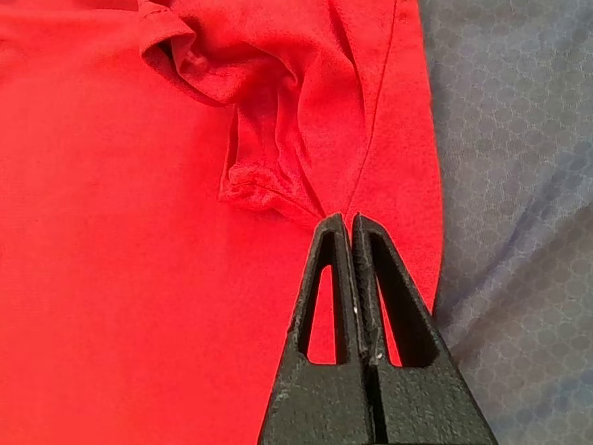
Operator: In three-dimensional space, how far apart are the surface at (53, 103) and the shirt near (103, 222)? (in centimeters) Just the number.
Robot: 9.8
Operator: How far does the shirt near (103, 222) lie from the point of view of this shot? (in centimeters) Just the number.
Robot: 28.2
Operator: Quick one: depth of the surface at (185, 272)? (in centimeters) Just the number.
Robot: 25.4
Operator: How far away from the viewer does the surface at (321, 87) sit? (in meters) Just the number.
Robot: 0.208
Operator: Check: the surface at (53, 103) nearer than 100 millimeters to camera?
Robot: No.
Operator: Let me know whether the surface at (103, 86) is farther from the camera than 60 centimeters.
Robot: No.
